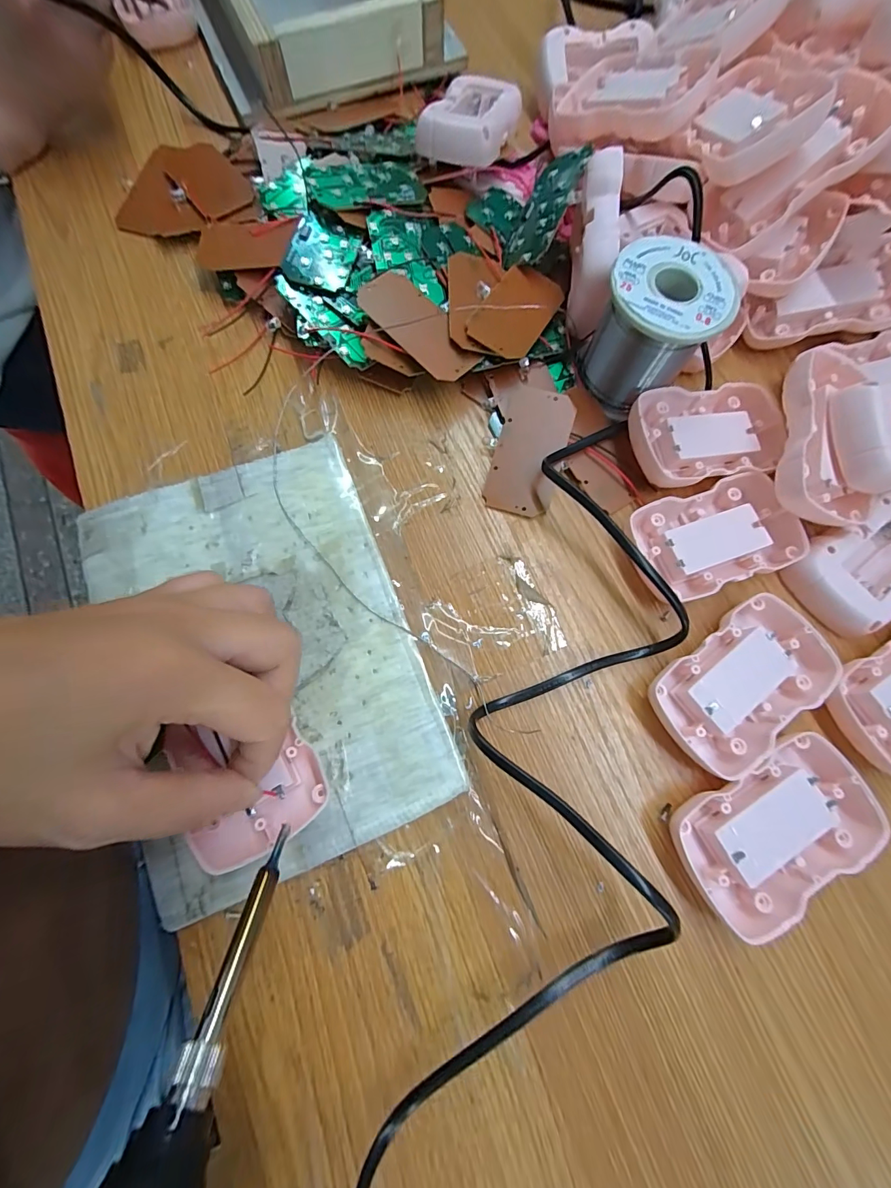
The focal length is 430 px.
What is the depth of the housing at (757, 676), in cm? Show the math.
Opposite edges: (679, 747), (812, 625)
Physical size: about 8.8 cm
Size in the image = sqrt((812 - 679)^2 + (747 - 625)^2) = 180 px
Depth = focal length * physical size / size in the image = 430 * 8.8 / 180 = 21.0 cm
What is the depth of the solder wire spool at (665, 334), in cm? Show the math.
Opposite edges: (586, 388), (722, 254)
Physical size: about 10.3 cm
Size in the image = sqrt((722 - 586)^2 + (388 - 254)^2) = 191 px
Depth = focal length * physical size / size in the image = 430 * 10.3 / 191 = 23.2 cm
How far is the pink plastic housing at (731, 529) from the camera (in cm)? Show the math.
Opposite edges: (647, 561), (786, 510)
Physical size: about 7.9 cm
Size in the image = sqrt((786 - 647)^2 + (561 - 510)^2) = 148 px
Depth = focal length * physical size / size in the image = 430 * 7.9 / 148 = 23.0 cm
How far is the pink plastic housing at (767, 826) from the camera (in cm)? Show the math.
Opposite edges: (700, 893), (861, 776)
Physical size: about 8.9 cm
Size in the image = sqrt((861 - 700)^2 + (893 - 776)^2) = 199 px
Depth = focal length * physical size / size in the image = 430 * 8.9 / 199 = 19.2 cm
